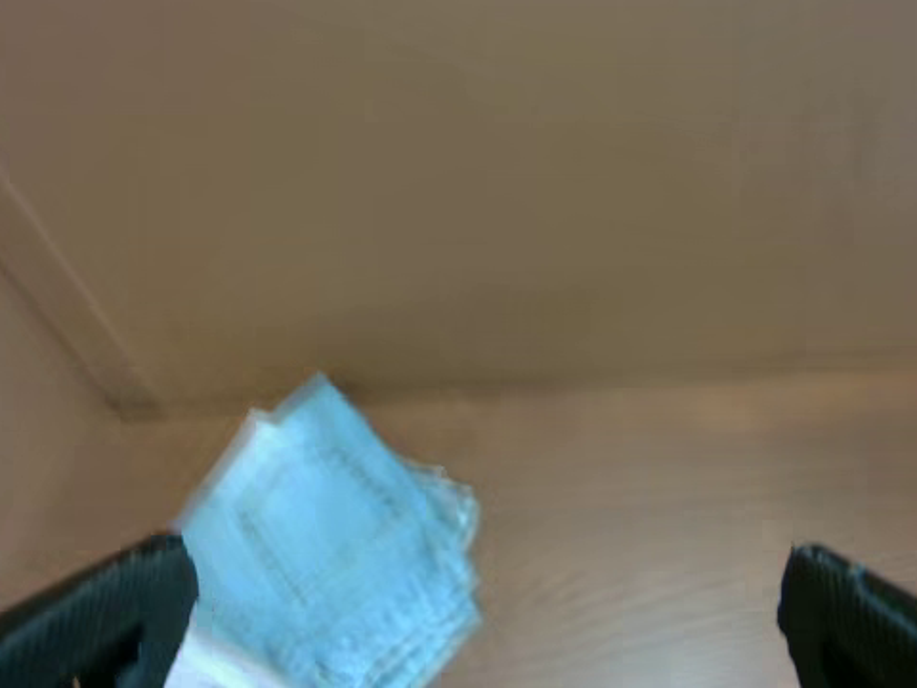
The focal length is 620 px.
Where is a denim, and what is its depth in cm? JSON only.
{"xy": [327, 528], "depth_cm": 59.8}
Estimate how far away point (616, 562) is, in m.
0.64
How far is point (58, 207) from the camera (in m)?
0.60
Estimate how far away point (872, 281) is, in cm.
68.8
